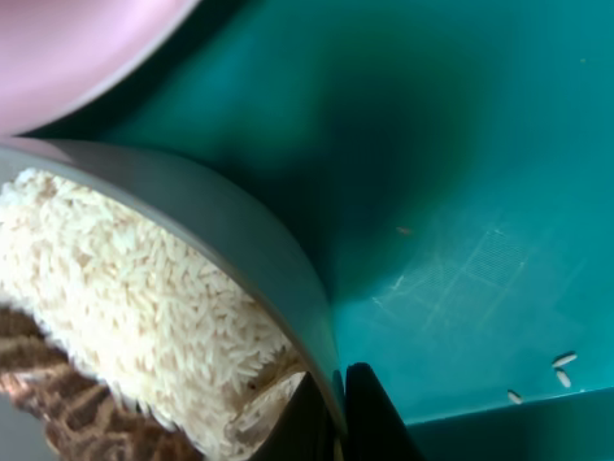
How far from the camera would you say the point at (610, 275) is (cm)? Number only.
10.0
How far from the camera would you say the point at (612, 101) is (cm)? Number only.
8.4
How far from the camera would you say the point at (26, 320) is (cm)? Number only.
12.4
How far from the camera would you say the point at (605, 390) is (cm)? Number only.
11.3
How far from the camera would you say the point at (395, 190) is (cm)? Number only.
10.0
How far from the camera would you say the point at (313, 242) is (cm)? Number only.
11.0
